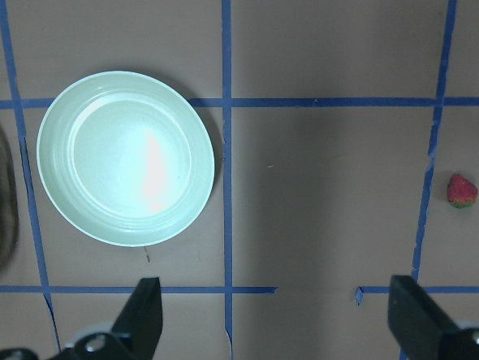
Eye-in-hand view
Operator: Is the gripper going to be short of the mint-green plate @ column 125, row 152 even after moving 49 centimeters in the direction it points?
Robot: nope
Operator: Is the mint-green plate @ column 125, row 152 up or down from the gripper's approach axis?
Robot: up
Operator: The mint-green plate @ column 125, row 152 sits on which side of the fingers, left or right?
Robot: left
